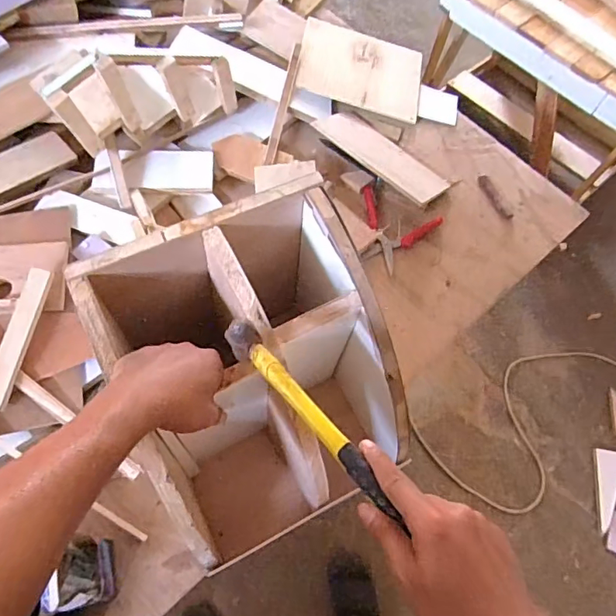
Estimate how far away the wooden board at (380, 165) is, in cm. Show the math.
Opposite edges: (324, 118), (437, 198)
Physical size across the view ≈ 26.8 cm
Size in pixels = √((437 − 324)² + (198 − 118)²) = 138 px
Focal length ≈ 500 px
Distance from the camera = focal length × physical size / size in pixels = 500 × 26.8 / 138 = 97.1 cm
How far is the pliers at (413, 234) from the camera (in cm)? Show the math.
Opposite edges: (362, 187), (418, 242)
Physical size across the view ≈ 14.4 cm
Size in pixels = √((418 − 362)² + (242 − 187)²) = 78 px
Distance from the camera = focal length × physical size / size in pixels = 500 × 14.4 / 78 = 92.3 cm
